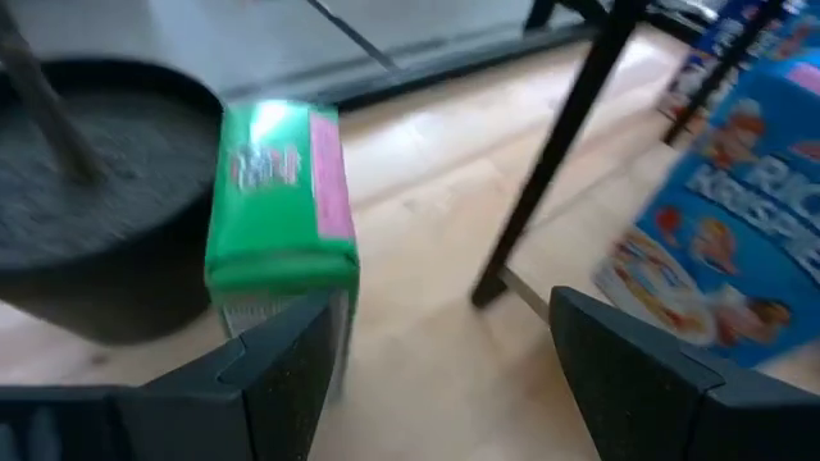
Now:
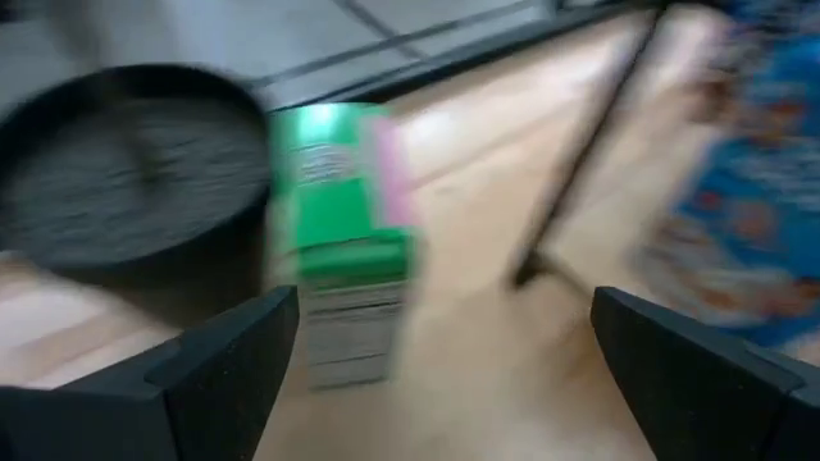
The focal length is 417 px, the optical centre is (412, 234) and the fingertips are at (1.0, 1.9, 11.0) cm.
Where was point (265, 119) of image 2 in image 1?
[221, 118]
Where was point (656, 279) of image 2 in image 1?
[617, 299]
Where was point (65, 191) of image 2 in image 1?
out of view
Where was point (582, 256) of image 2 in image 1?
[546, 275]
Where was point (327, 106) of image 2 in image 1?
[278, 104]
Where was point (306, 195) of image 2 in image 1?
[242, 198]
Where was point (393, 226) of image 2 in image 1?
[334, 237]
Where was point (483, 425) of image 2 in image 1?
[441, 449]
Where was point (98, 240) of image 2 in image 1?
[14, 243]
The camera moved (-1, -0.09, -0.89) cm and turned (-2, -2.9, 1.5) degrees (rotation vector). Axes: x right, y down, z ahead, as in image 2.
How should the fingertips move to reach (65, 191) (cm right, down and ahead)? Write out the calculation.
Match in image 1: out of view, so can't triangulate
Estimated depth ≈ 17.4 cm
Right of the camera ≈ -14.7 cm
Down from the camera ≈ -1.8 cm
Offset = (right, down, depth) - fingertips = (-14.7, -1.8, 17.4) - (1.0, 1.9, 11.0) = (-15.7, -3.7, 6.4) cm
Is that point where the fingertips would close? no
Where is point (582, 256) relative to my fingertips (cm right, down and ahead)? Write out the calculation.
Match in image 1: (546, 275)
Lens distortion: small
Without the rotation = (546, 275) rotated by (2, 2.9, -1.5) degrees = (570, 257)
Disparity in x = 570 - 582 = -12 px
Pixels from centre = 570 - 412 = 158 px
Depth = (focal length × move right - pixels from centre × move ahead) / disparity = (417 × (-1) - 158 × (-0.89)) / (-12) = (-417 - (-140.62)) / (-12) = -276.38 / (-12) = 23.0 cm
Right of the camera = (x - centre x) × depth / focal length = (582 - 412) × 23.0 / 417 = 9.4 cm
Down from the camera = (y - centre y) × depth / focal length = (256 - 234) × 23.0 / 417 = 1.2 cm
Offset = (right, down, depth) - fingertips = (9.4, 1.2, 23.0) - (1.0, 1.9, 11.0) = (8.4, -0.7, 12.0) cm
Is that point where the fingertips would close? no
